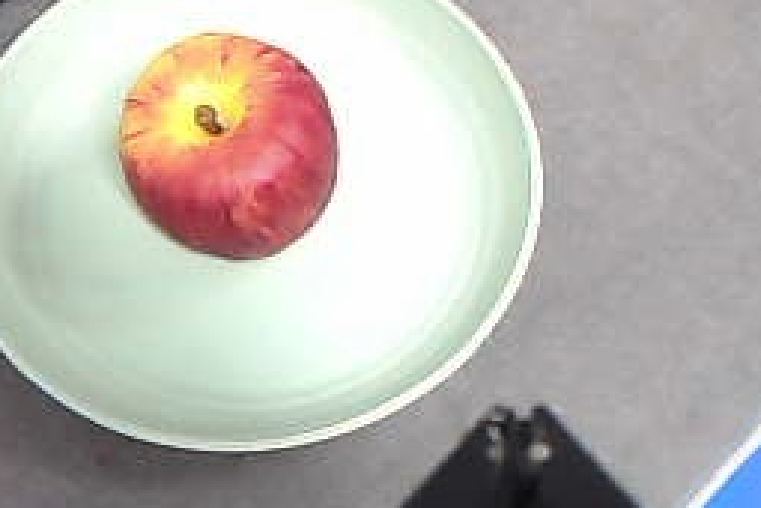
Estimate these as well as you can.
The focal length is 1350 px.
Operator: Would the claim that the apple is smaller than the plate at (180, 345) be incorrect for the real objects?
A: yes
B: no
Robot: B
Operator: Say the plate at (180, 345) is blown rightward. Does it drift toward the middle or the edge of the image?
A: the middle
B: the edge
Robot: A
